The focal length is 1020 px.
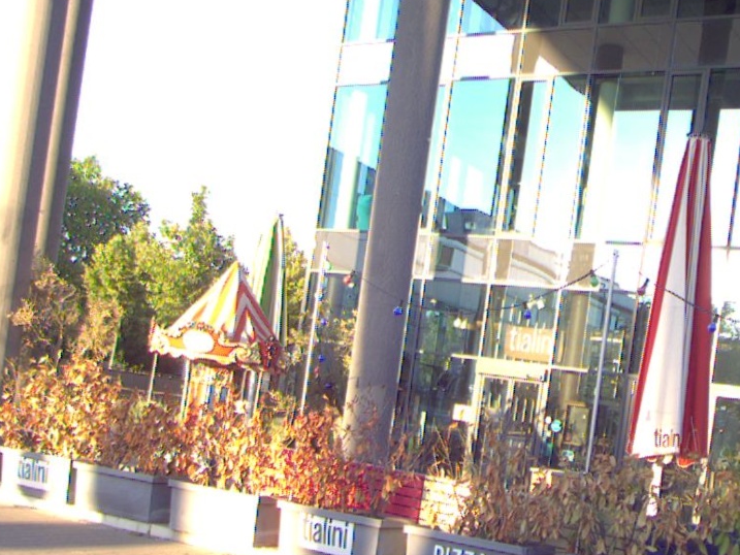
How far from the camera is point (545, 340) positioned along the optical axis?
17.0m

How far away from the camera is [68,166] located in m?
14.6

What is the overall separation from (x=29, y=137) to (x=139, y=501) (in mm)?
4974

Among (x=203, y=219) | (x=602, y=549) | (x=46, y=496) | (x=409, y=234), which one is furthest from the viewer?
(x=203, y=219)

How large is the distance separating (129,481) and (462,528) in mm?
3291

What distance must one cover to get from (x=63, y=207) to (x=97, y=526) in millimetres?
6238

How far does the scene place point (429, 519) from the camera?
25.9 feet

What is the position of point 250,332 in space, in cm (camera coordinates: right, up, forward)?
(-136, -64, 1198)

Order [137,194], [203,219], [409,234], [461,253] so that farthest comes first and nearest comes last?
[137,194], [203,219], [461,253], [409,234]

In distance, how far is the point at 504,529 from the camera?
7.01 m

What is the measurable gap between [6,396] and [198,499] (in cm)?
435

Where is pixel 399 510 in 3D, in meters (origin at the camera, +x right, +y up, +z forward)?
(0.25, -1.81, 8.14)

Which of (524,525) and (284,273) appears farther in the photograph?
(284,273)

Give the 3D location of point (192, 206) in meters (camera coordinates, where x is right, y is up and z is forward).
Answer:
(-5.37, 2.00, 32.56)

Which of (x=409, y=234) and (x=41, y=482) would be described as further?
(x=409, y=234)

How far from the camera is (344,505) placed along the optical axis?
8208 mm

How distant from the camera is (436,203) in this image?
60.4 ft

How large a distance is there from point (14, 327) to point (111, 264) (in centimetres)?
3655

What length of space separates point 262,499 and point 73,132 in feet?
26.0

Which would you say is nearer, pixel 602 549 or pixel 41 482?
pixel 602 549

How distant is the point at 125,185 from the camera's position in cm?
8238

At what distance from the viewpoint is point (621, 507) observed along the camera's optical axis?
680 cm

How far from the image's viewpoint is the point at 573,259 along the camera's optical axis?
16.7 m
